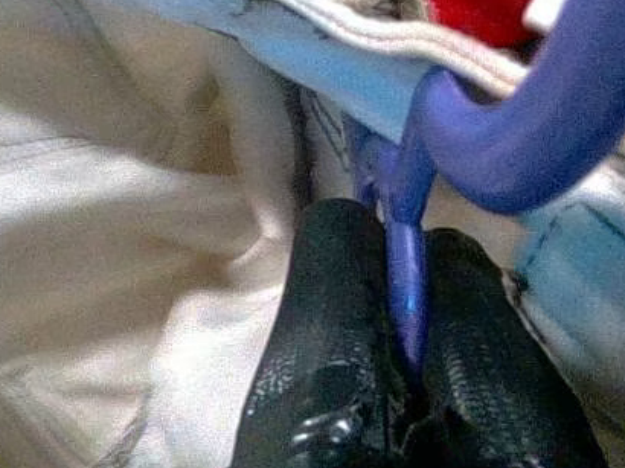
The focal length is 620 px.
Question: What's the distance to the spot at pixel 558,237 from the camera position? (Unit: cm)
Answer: 7 cm.

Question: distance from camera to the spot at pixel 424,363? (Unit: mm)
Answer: 68 mm.

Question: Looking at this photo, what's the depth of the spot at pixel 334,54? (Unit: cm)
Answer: 7 cm.

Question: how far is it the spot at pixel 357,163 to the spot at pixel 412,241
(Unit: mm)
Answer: 22 mm.

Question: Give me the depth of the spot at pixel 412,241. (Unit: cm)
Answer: 8 cm.

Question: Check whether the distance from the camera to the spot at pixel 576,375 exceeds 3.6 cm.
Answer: Yes.

